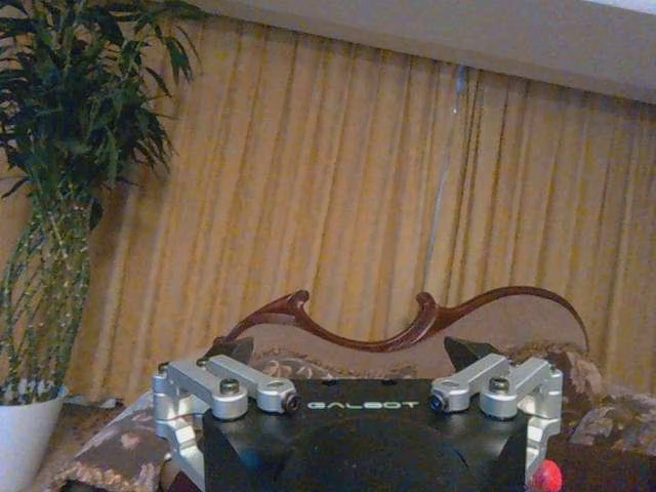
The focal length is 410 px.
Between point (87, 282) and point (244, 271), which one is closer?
point (87, 282)

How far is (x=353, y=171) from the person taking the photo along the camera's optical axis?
7.633ft

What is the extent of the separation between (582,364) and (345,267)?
4.007 feet

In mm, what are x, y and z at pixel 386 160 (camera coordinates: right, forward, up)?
(333, 2342, 526)

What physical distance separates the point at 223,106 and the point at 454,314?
1.676 meters

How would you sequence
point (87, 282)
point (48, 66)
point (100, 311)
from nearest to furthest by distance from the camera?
point (48, 66), point (87, 282), point (100, 311)

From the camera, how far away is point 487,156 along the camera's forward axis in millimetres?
2411

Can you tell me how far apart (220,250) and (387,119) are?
1224 millimetres

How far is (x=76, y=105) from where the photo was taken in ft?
4.943

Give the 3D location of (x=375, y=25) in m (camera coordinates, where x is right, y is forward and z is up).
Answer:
(0.237, 2.062, 1.162)

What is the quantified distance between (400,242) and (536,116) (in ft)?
3.819

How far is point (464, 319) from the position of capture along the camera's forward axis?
1.824 m

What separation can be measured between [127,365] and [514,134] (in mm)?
2612

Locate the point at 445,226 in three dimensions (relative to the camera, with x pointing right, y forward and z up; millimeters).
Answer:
(674, 2349, 146)

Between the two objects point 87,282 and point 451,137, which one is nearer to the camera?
point 87,282

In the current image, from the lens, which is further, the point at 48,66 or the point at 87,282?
the point at 87,282

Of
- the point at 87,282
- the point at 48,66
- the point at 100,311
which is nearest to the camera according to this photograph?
the point at 48,66

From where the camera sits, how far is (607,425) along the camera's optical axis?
4.261ft

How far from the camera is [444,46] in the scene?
2.170 m

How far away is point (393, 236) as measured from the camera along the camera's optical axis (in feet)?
7.652

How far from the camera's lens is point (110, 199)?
7.265ft

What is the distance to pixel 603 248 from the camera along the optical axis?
2447 mm

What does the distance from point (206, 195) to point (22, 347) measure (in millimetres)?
1107
